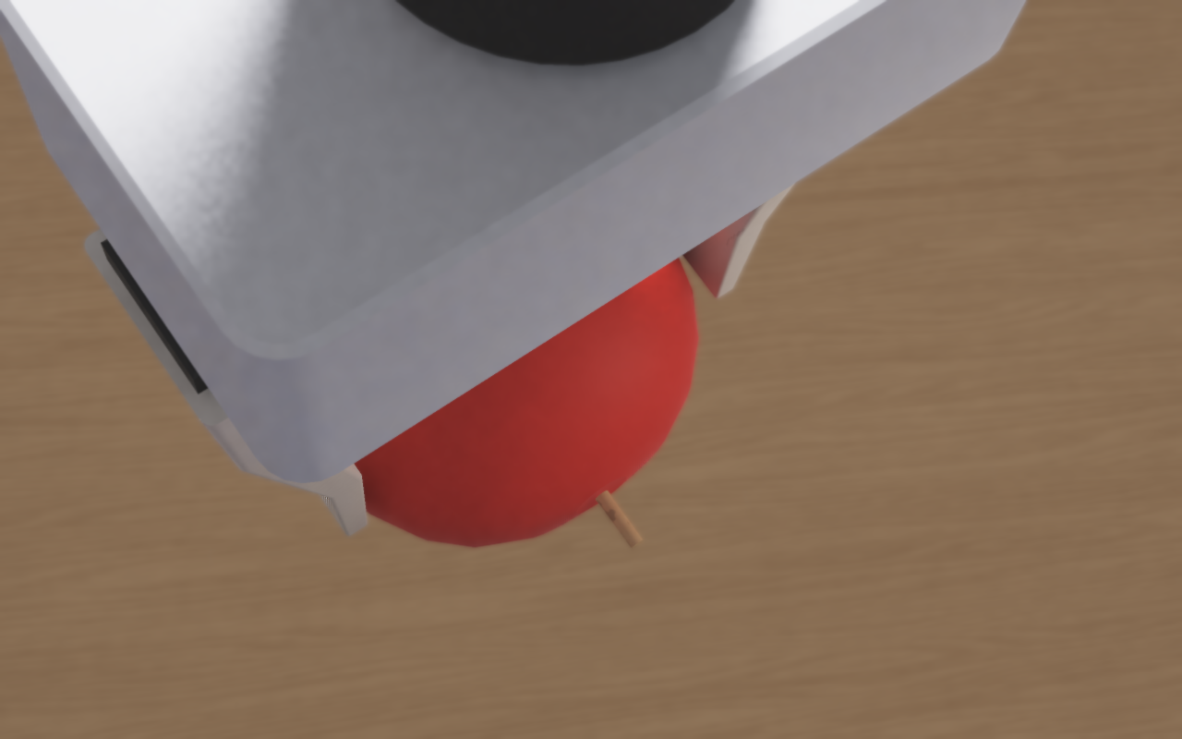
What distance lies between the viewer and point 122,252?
8.71 inches

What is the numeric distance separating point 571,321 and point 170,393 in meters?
1.516

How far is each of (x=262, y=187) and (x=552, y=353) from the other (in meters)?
0.120

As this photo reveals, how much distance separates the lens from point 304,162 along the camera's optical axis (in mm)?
188

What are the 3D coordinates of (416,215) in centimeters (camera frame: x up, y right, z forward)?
(1.4, -1.6, 18.7)

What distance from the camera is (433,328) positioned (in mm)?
199

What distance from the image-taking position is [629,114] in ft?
0.632

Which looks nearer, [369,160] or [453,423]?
[369,160]

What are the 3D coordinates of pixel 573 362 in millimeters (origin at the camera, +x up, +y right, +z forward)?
(1, -3, 305)

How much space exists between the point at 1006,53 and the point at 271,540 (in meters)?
0.914

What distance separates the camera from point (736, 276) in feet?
1.089

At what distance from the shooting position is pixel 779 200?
0.308m

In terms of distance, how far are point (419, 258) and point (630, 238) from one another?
0.035 meters

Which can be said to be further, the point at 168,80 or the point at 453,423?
the point at 453,423

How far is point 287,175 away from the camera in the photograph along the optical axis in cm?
18.8

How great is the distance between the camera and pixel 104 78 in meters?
0.190

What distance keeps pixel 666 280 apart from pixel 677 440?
1423mm

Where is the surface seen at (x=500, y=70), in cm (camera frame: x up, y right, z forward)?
(2.9, -0.9, 19.3)

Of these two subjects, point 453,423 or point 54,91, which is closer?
point 54,91

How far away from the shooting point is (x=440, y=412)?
30.4 centimetres
